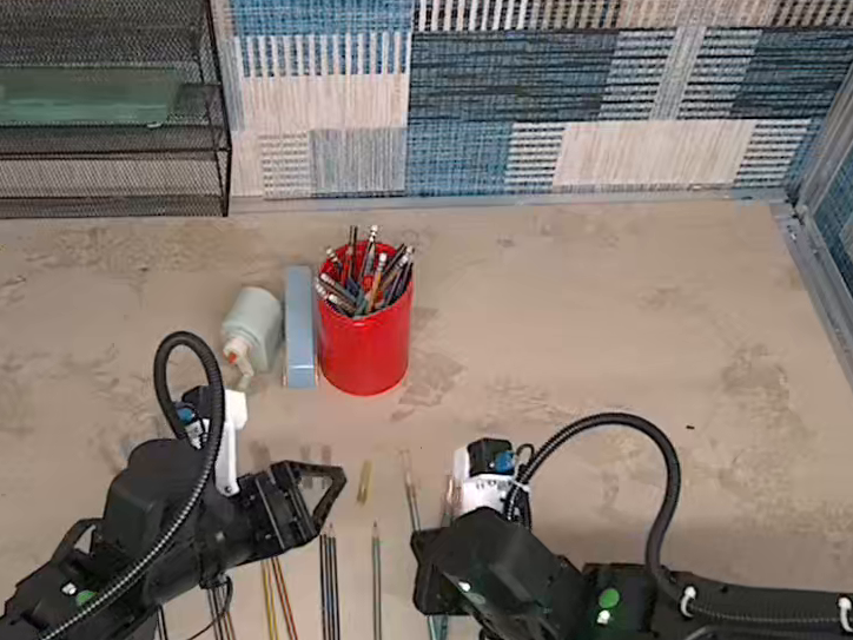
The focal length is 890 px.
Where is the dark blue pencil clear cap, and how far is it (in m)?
(326, 566), 0.906 m
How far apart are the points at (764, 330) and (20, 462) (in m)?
0.892
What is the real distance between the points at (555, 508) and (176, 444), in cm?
47.9
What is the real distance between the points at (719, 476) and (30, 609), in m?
0.729
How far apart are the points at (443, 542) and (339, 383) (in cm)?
40.4
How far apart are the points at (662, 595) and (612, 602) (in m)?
0.037
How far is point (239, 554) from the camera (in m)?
0.695
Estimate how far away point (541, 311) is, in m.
1.121
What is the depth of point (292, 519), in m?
0.705
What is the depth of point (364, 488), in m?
0.967
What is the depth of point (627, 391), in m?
1.044
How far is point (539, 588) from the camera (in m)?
0.620
